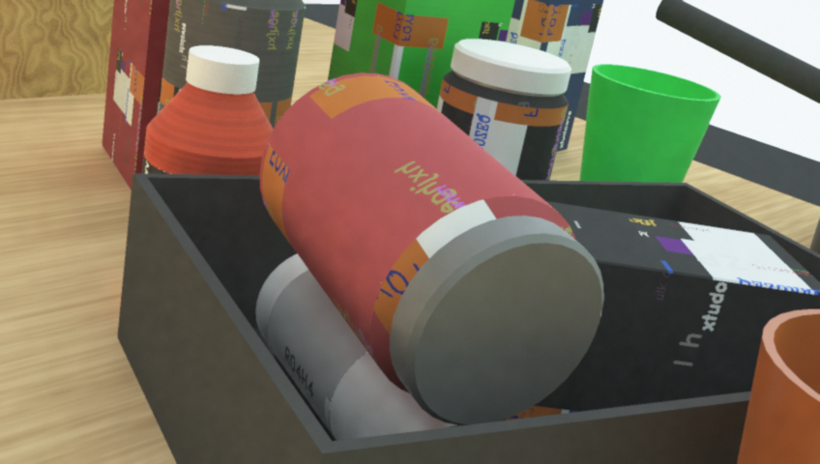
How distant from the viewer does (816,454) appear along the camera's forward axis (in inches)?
10.12

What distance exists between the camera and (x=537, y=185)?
51.1 cm

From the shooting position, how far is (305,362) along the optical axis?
389 mm

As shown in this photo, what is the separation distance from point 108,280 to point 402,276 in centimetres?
23.8

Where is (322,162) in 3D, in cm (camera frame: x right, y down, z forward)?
(-3.0, -2.3, 35.1)

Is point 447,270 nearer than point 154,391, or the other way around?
point 447,270

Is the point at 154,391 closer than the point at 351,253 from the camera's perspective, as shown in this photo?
No

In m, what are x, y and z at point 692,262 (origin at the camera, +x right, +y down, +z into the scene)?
(0.116, 0.012, 0.425)

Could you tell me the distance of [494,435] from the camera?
0.930 feet

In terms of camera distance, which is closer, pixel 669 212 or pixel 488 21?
pixel 669 212

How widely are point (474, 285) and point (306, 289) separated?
0.130 meters

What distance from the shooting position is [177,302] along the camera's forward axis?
0.366 m

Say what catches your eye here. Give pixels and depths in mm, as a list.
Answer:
- cup (643, 125): 676 mm

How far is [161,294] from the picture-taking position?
1.260 ft

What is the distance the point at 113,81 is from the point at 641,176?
1.136 ft

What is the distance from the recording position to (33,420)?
379 mm

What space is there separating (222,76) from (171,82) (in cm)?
9.8

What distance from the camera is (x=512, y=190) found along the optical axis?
316 millimetres
